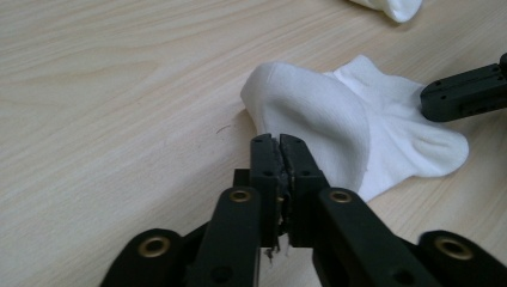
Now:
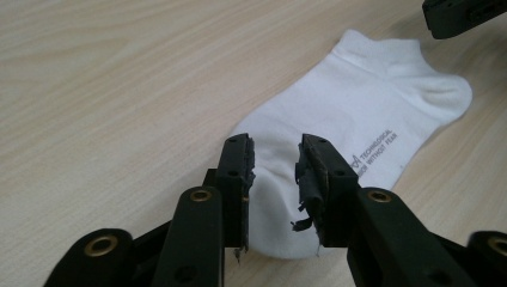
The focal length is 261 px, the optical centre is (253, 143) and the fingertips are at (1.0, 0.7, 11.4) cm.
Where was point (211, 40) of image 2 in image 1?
[243, 69]
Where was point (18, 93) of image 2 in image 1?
[42, 118]
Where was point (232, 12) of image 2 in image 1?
[264, 38]
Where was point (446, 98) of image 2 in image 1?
[436, 151]
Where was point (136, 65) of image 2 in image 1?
[167, 93]
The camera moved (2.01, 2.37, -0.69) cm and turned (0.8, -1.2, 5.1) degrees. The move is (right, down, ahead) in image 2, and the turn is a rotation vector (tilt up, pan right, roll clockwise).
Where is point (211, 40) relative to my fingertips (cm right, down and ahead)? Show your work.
In image 1: (243, 69)
Lens distortion: small
With the camera's turn undone = (243, 69) rotated by (-0.8, 1.2, -5.1) degrees = (242, 74)
Parallax in y = 74 − 40 = 34 px
Pixels from centre = 74 − 143 = -69 px
Depth = (focal length × move down − pixels from centre × move ahead) / parallax = (261 × 2.37 − (-69) × (-0.69)) / 34 = (618.57 − 47.61) / 34 = 570.96 / 34 = 16.8 cm
Right of the camera = (x − centre x) × depth / focal length = (211 − 253) × 16.8 / 261 = -2.7 cm
Down from the camera = (y − centre y) × depth / focal length = (40 − 143) × 16.8 / 261 = -6.6 cm
From the fingertips = (right, down, depth) − fingertips = (-2.7, -6.6, 16.8) − (1.0, 0.7, 11.4) = (-3.7, -7.3, 5.4) cm
Between the fingers? no
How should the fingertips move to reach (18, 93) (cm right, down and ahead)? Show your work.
In image 1: (42, 118)
Lens distortion: small
With the camera's turn undone = (42, 118) rotated by (-0.8, 1.2, -5.1) degrees = (50, 140)
Parallax in y = 140 − 93 = 47 px
Pixels from centre = 140 − 143 = -3 px
Depth = (focal length × move down − pixels from centre × move ahead) / parallax = (261 × 2.37 − (-3) × (-0.69)) / 47 = (618.57 − 2.07) / 47 = 616.5 / 47 = 13.1 cm
Right of the camera ≈ -12.0 cm
Down from the camera ≈ -2.5 cm
From the fingertips = (right, down, depth) − fingertips = (-12.0, -2.5, 13.1) − (1.0, 0.7, 11.4) = (-13.0, -3.2, 1.7) cm
Between the fingers? no
